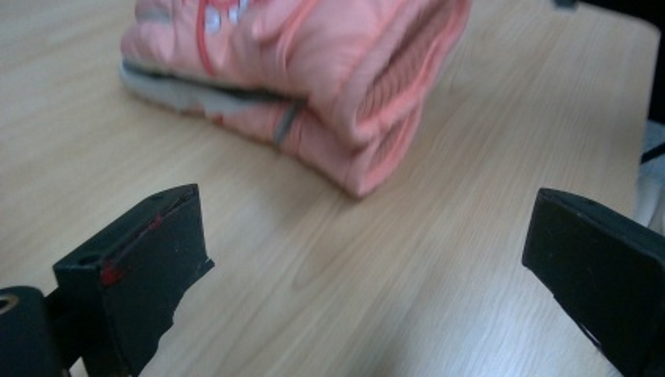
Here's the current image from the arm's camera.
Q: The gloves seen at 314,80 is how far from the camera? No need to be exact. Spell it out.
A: Fourteen centimetres
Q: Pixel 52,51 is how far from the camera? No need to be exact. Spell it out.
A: Twenty-six centimetres
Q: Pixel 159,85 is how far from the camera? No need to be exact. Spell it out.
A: Twenty-one centimetres
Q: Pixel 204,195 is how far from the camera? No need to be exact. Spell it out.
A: Eighteen centimetres
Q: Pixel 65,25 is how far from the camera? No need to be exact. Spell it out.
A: Twenty-eight centimetres
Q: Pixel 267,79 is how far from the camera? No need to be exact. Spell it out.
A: Sixteen centimetres
